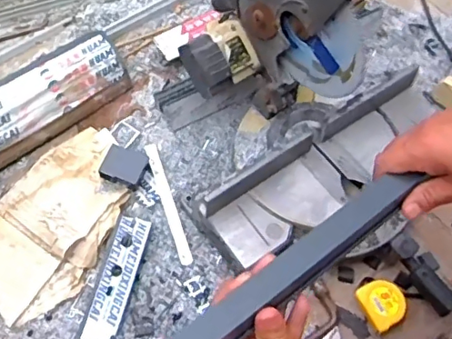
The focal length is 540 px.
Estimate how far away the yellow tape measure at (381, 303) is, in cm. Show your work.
Edge pixels: (371, 280), (395, 326)
True size ≈ 8.3 cm
Apparent size = √((395 − 371)² + (326 − 280)²) = 52 px
Depth = focal length × true size ÷ apparent size = 540 × 8.3 ÷ 52 = 86.2 cm
